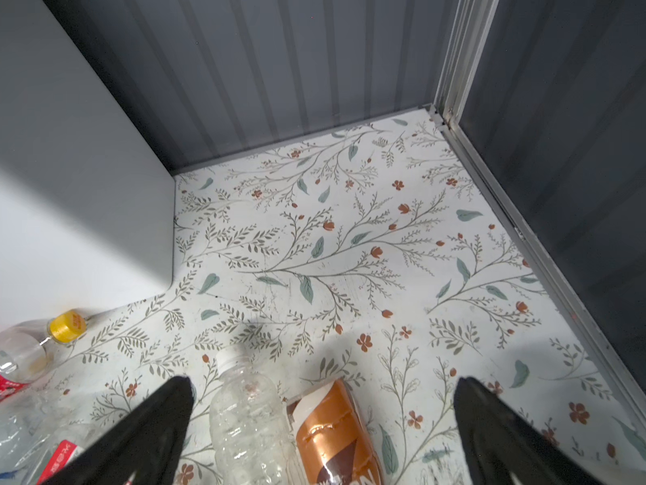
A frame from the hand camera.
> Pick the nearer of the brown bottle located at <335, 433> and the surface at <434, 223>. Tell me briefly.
The brown bottle located at <335, 433> is closer to the camera.
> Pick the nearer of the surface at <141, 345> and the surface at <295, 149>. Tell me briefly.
The surface at <141, 345> is closer to the camera.
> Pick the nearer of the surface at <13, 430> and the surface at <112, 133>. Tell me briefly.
The surface at <13, 430> is closer to the camera.
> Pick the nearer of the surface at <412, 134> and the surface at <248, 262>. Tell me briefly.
The surface at <248, 262> is closer to the camera.
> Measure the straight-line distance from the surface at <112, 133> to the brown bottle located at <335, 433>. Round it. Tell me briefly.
It comes to 39cm.
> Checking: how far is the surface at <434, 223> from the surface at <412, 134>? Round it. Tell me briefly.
Estimated: 16cm.
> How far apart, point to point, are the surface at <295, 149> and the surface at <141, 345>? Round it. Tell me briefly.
Roughly 34cm.
